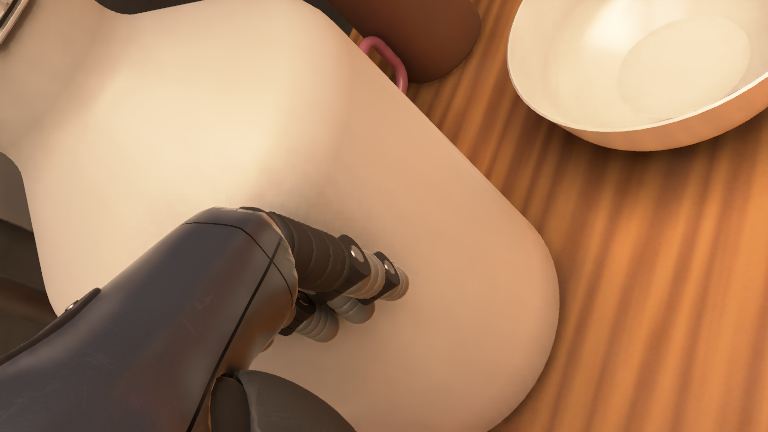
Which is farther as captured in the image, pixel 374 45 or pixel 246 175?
pixel 374 45

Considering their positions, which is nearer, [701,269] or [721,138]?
[701,269]

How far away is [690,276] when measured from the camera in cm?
33.9

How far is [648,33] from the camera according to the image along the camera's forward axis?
0.425 metres

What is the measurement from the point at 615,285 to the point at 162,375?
331mm

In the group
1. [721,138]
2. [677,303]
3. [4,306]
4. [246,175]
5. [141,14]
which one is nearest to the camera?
[246,175]

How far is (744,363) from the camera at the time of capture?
30.4cm

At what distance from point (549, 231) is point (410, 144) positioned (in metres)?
0.185

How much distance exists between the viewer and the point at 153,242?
8.18 inches

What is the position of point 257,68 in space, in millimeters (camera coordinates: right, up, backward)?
(-48, 56, -220)

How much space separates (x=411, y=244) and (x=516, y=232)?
4.32 inches

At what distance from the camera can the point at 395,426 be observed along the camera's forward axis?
0.329 m

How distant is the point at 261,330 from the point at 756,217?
1.055 feet

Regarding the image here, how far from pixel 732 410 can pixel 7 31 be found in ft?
1.172

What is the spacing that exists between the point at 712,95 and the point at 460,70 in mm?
227

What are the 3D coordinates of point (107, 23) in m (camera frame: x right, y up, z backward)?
(-0.105, 0.073, -0.221)

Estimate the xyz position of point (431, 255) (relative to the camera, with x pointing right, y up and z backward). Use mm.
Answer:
(22, -18, -267)

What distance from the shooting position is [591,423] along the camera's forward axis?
336mm

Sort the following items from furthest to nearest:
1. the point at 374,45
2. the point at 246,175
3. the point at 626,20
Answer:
the point at 374,45, the point at 626,20, the point at 246,175

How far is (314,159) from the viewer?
0.702 ft

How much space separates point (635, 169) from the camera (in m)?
0.391

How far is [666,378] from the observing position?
323 millimetres

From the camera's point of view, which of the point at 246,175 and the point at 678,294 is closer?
the point at 246,175
